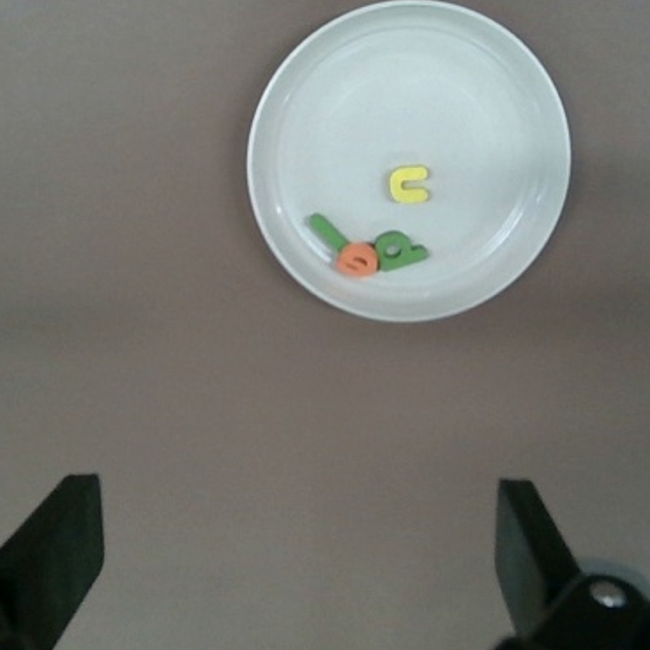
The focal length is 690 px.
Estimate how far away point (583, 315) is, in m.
0.47
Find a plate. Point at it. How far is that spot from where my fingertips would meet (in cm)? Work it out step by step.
Where the fingertips would meet: at (305, 495), depth ≈ 16.4 cm
Plate: at (403, 85), depth ≈ 42.6 cm
Ahead = object depth - fingertip depth = 42.6 - 16.4 = 26.2 cm
Right of the fingertips ≈ 4.4 cm
Down from the fingertips ≈ -16.0 cm
Distance = √(ahead² + right² + down²) = √(26.2² + 4.4² + (-16.0)²) = 31.0 cm
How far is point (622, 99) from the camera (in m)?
0.43
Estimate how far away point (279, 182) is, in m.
0.43
